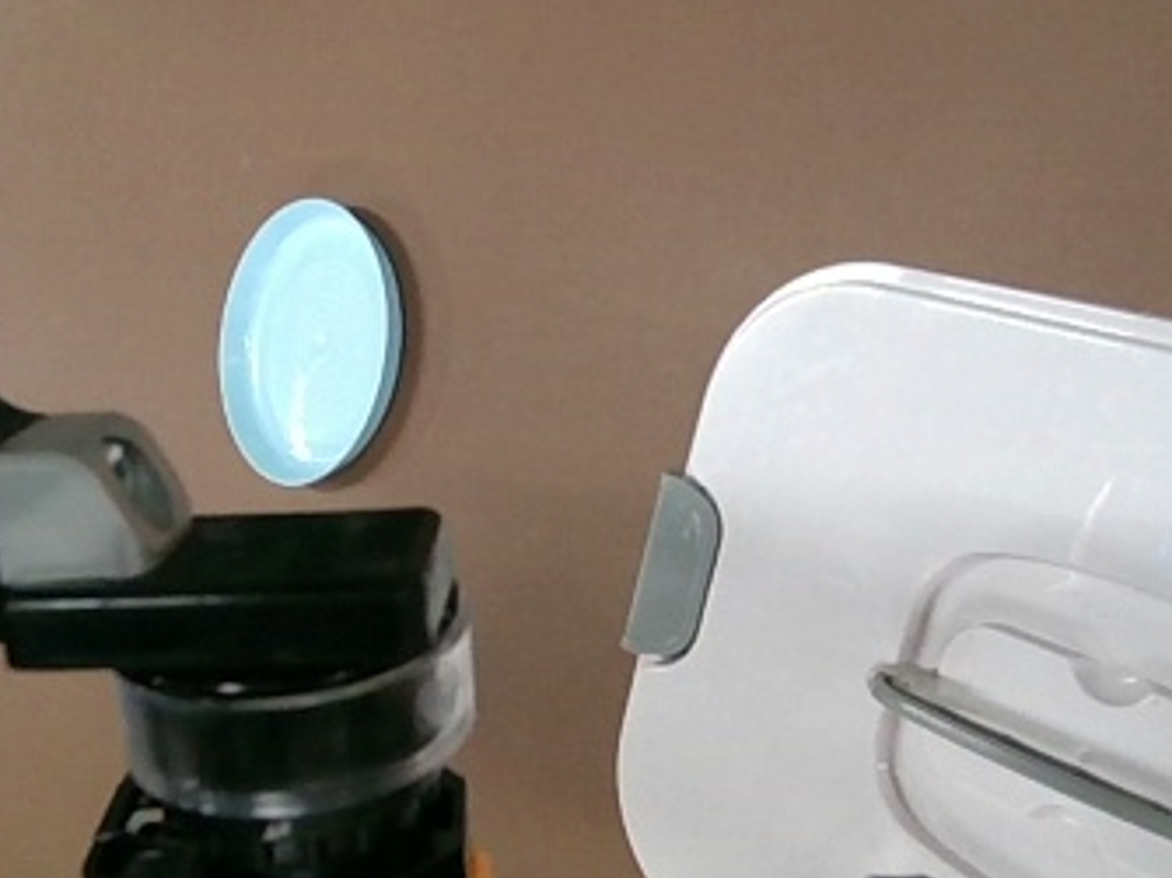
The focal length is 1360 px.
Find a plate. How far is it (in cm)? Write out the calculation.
Location: (316, 309)
Endpoints: (309, 201), (309, 484)
Size in the image = 484 − 201 = 283 px
True size ≈ 18.4 cm
Distance = focal length × true size / size in the image = 1360 × 18.4 / 283 = 88.4 cm
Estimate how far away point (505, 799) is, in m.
0.75
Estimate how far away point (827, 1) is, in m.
0.63
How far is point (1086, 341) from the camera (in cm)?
38.0
